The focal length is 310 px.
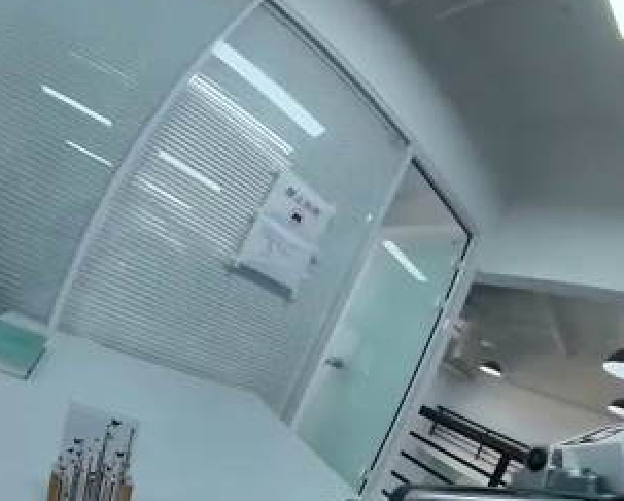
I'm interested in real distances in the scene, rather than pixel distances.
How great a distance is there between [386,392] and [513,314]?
3.929 meters

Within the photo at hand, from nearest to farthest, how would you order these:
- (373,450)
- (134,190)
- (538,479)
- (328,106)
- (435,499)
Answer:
(435,499) < (538,479) < (134,190) < (328,106) < (373,450)

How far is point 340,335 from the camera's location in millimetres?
1755

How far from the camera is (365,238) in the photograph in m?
1.735

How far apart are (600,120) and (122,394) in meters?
3.305

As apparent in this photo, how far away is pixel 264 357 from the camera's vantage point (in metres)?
1.389

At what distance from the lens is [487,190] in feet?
8.061

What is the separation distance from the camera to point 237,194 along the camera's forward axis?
4.515ft

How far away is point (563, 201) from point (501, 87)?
3.454ft

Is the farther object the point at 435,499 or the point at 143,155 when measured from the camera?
the point at 143,155

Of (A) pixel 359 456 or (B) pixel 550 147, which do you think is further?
(B) pixel 550 147

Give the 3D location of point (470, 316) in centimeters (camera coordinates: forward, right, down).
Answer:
(502.8, 282.0, 105.8)

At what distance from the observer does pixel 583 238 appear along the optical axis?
1.799 m

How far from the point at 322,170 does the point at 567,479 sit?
158.7 centimetres

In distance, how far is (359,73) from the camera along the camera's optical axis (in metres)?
1.699

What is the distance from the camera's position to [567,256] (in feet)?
5.925

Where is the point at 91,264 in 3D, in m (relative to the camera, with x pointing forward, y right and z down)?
(1.057, -0.804, 0.009)

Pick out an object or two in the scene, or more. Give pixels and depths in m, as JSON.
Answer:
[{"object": "card stand", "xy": [89, 469], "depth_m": 0.281}]
